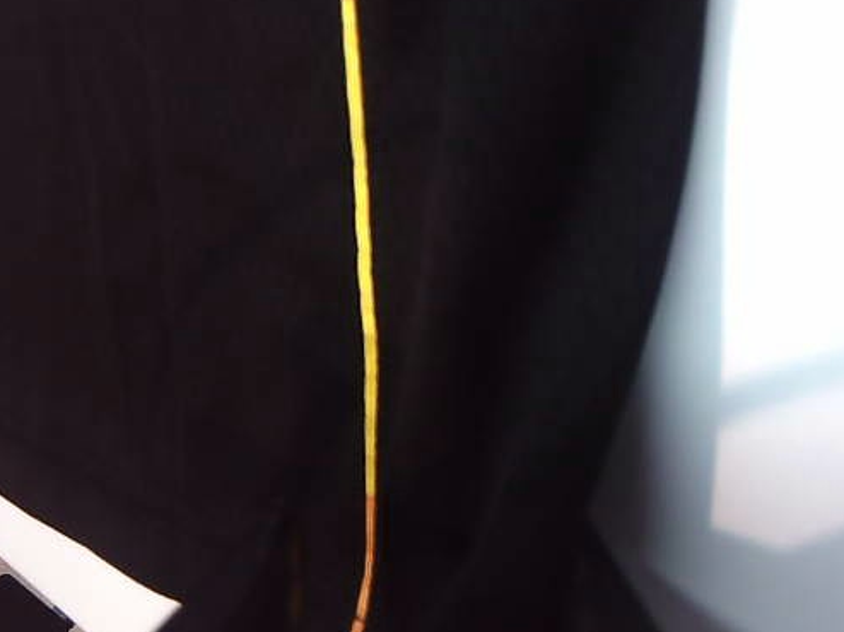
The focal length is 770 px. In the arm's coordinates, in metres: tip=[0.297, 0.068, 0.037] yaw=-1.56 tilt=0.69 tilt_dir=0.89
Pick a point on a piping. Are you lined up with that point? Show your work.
Piping: at (363, 253)
Spot straight below the gripper: (512, 483)
Gap right in the picture ≈ -0.038 m
Gap up in the picture ≈ 0.027 m
Picture right, in the arm's axes = (cos(yaw), sin(yaw)) = (cos(-1.56), sin(-1.56)) = (0.011, -1.000)
Picture up, in the arm's axes = (-sin(yaw), cos(yaw)) = (1.000, 0.011)
Move = gap right × picture right + gap up × picture up = -0.038 × (0.011, -1.000) + 0.027 × (1.000, 0.011) = (0.027, 0.038) m
New position = tip + move = (0.297, 0.068) + (0.027, 0.038) = (0.324, 0.106) m
Length of the move = √(0.027² + 0.038²) = 0.047 m
Lined up (within 0.02 m)? 0.047 ≥ 0.02, so no
